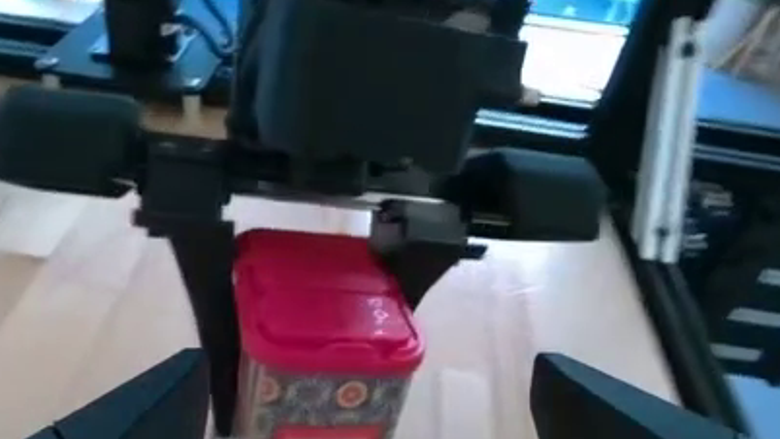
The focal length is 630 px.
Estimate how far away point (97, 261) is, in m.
0.341
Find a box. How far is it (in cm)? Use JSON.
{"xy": [328, 331], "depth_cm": 15.5}
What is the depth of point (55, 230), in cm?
35.7
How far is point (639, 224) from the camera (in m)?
0.399
